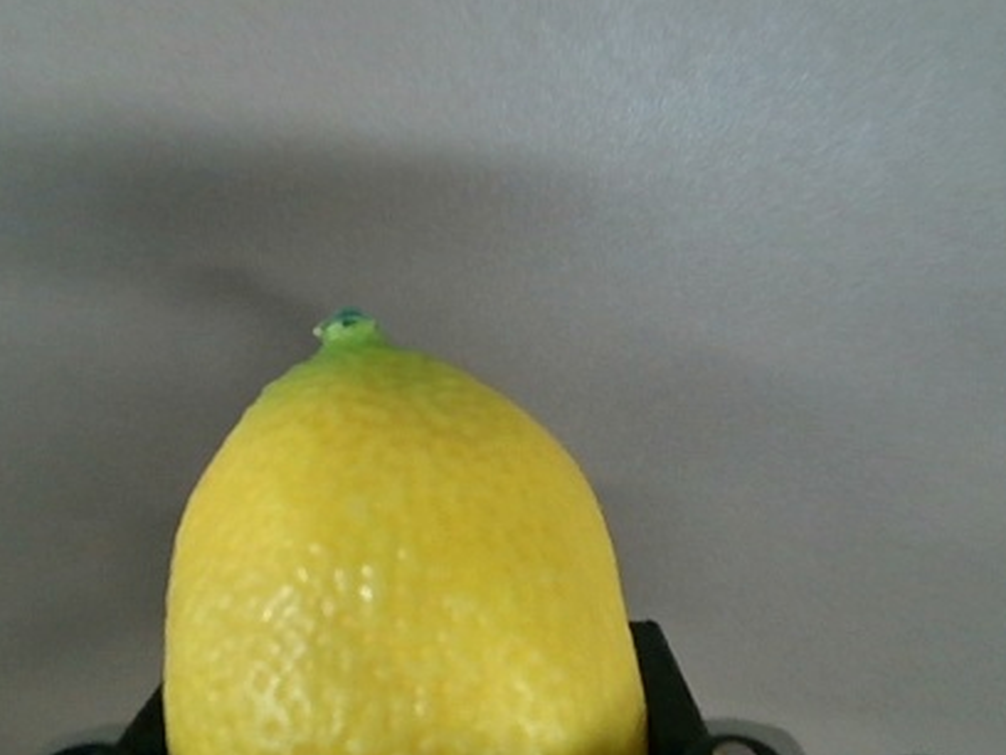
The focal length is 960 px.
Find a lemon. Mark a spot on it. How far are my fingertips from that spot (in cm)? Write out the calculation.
Where the fingertips would meet: at (433, 657), depth ≈ 16.4 cm
Lemon: at (405, 699), depth ≈ 10.2 cm
Ahead = object depth - fingertip depth = 10.2 - 16.4 = -6.2 cm
Right of the fingertips ≈ 0.1 cm
Down from the fingertips ≈ -1.8 cm
Distance = sqrt(ahead^2 + right^2 + down^2) = sqrt((-6.2)^2 + 0.1^2 + (-1.8)^2) = 6.5 cm
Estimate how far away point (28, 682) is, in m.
0.231
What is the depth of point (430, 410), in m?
0.122
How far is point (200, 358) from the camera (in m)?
0.217
